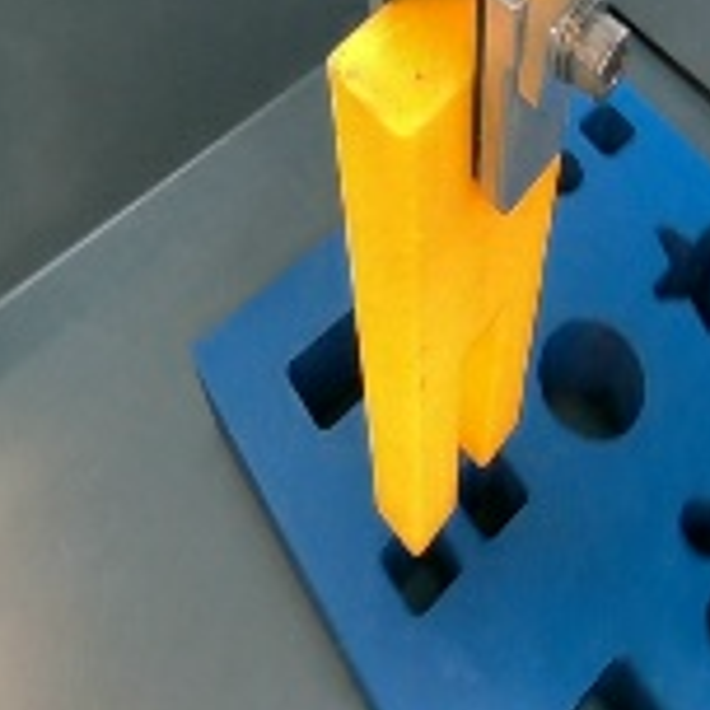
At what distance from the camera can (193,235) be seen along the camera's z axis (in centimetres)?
39.5

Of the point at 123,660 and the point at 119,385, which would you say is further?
the point at 119,385

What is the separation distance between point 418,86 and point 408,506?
4.79 inches

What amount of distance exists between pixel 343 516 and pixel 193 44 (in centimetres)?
22.1

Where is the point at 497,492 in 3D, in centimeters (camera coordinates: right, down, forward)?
(5.9, 4.2, 30.0)

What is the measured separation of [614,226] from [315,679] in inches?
7.55

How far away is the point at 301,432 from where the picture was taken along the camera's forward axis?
0.29 metres

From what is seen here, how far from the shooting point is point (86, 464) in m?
0.35

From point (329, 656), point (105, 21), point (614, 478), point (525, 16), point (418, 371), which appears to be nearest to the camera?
point (525, 16)

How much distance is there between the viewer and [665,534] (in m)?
0.26

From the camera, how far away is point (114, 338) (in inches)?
14.69

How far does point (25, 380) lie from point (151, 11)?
150 millimetres

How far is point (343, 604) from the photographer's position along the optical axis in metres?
0.26

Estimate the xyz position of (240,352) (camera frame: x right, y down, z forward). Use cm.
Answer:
(-4.6, -0.1, 30.4)

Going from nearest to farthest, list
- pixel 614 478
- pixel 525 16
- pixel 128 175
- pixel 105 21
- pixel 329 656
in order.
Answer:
1. pixel 525 16
2. pixel 614 478
3. pixel 329 656
4. pixel 105 21
5. pixel 128 175

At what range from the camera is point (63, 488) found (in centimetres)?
34.3

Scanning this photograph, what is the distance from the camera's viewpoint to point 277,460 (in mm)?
285

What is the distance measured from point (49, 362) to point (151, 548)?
95mm

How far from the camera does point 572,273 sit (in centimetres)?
30.8

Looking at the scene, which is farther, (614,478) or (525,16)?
(614,478)

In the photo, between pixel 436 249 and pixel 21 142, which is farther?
pixel 21 142

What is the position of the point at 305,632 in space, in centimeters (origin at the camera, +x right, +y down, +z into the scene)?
(-1.9, 8.5, 31.0)

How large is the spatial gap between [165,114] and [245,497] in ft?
0.55
